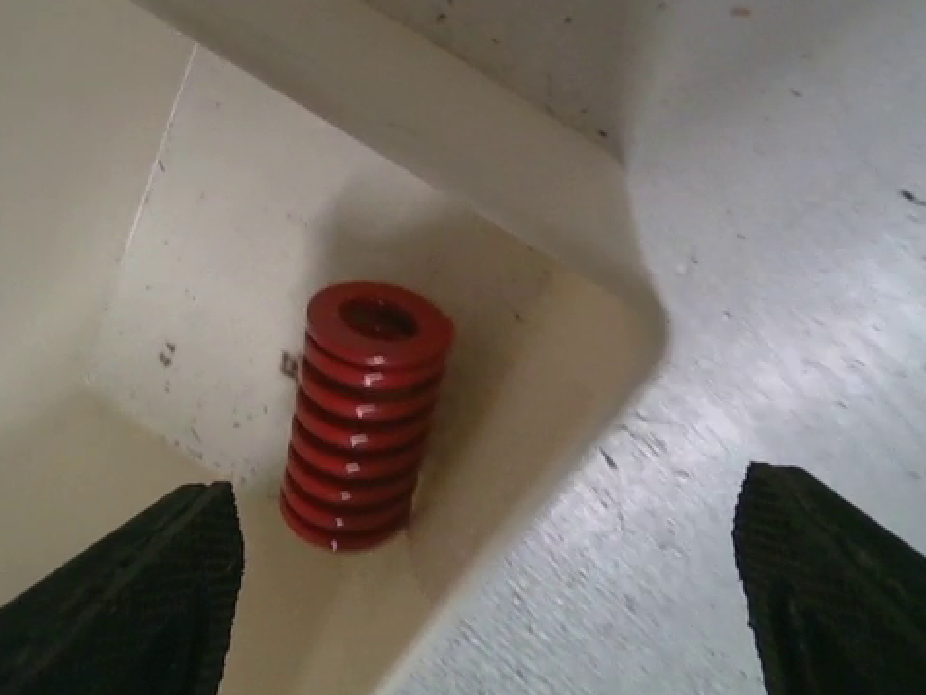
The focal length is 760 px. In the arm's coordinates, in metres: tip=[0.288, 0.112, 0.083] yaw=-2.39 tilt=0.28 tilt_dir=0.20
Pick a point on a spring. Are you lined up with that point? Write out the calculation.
Spring: at (366, 419)
Where the gripper would land: (557, 307)
Gap right in the picture ≈ -0.033 m
Gap up in the picture ≈ -0.017 m
Picture right, in the arm's axes = (cos(yaw), sin(yaw)) = (cos(-2.39), sin(-2.39)) = (-0.731, -0.683)
Picture up, in the arm's axes = (-sin(yaw), cos(yaw)) = (0.683, -0.731)
Move = gap right · picture right + gap up · picture up = -0.033 · (-0.731, -0.683) + (-0.017) · (0.683, -0.731) = (0.013, 0.035) m
Goal = tip + move = (0.288, 0.112) + (0.013, 0.035) = (0.301, 0.147) m
Length of the move = √(0.013² + 0.035²) = 0.037 m
Lined up (within 0.02 m)? 0.037 ≥ 0.02, so no
